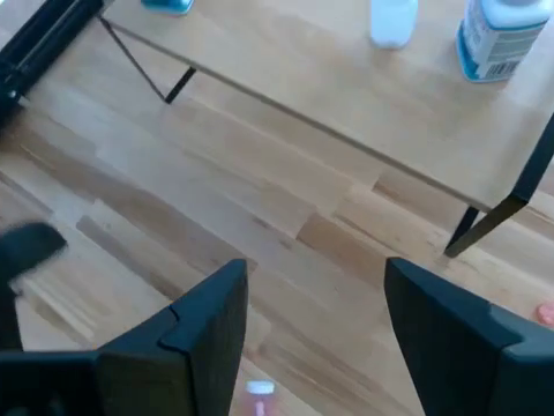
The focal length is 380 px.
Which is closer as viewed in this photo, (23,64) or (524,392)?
(524,392)

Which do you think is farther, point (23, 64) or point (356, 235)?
point (23, 64)

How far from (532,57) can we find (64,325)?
0.527m

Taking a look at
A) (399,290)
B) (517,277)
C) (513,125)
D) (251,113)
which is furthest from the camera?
(251,113)

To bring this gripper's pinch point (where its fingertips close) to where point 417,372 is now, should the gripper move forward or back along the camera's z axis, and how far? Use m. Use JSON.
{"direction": "back", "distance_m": 0.023}

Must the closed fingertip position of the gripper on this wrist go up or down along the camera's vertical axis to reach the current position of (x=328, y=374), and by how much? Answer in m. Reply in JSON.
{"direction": "down", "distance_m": 0.145}

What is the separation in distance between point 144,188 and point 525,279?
0.435 m

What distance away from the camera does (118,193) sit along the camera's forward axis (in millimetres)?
475

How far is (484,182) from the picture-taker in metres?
0.249

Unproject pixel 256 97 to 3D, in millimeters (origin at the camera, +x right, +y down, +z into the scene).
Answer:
(-17, -92, 314)

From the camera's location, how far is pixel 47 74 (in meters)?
0.564

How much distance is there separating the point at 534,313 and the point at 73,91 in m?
0.636

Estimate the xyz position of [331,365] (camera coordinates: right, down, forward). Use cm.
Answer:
(5.4, 15.5, 36.5)

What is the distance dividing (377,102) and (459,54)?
0.234 feet

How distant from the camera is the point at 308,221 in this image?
1.363 ft

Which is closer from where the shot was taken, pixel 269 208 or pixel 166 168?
pixel 269 208

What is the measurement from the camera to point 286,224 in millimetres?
418

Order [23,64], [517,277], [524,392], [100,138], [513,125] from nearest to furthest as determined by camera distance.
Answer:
[524,392]
[513,125]
[517,277]
[100,138]
[23,64]

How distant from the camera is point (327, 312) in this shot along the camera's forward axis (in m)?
0.381

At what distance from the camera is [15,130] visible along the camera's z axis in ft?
1.777

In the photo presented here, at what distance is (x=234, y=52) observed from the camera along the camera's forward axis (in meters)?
0.322

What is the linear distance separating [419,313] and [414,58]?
0.259 m

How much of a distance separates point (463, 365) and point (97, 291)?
1.470 feet

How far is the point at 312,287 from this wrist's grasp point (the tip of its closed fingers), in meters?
0.291

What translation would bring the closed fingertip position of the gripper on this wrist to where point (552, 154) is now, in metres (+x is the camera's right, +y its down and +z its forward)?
(0.150, -0.051, 0.107)

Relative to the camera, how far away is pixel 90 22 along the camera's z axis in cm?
58.2

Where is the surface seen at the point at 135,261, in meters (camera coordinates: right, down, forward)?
(-0.165, 0.063, 0.440)
